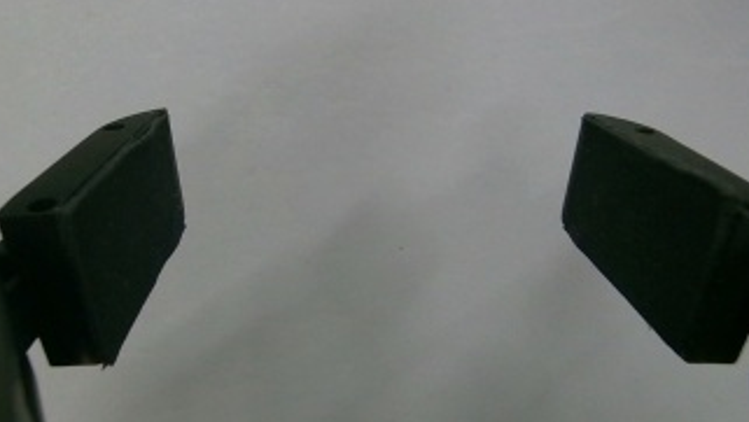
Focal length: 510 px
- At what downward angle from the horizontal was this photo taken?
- roughly 72°
